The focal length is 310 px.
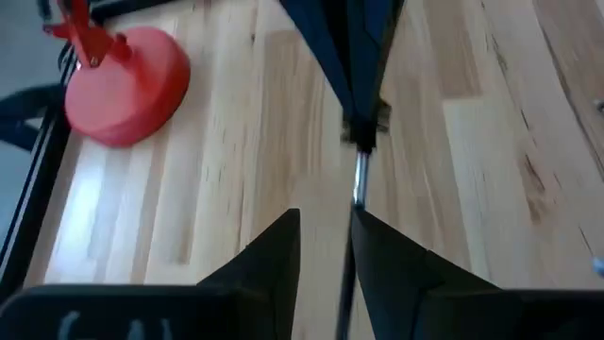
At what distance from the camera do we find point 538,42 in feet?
0.824

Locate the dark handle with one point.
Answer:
(357, 184)

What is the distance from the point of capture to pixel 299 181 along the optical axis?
0.862 ft

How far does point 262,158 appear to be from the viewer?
280 millimetres

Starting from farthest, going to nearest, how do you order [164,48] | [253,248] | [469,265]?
[164,48] → [469,265] → [253,248]

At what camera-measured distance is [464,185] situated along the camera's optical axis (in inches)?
8.96

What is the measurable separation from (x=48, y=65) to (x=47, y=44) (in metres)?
0.058

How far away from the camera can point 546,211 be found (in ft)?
0.681

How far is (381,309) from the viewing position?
0.262ft

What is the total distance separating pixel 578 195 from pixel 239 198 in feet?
0.831

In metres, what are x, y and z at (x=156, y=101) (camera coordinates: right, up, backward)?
(-0.151, 0.073, -0.311)

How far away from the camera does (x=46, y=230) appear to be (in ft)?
1.037

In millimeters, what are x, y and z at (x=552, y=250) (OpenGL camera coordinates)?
(163, -51, -199)

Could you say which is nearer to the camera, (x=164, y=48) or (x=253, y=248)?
(x=253, y=248)

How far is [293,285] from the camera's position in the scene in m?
0.083

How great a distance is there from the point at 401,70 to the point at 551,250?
0.179m

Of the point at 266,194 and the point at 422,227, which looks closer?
the point at 422,227

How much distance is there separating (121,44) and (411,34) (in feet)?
0.985
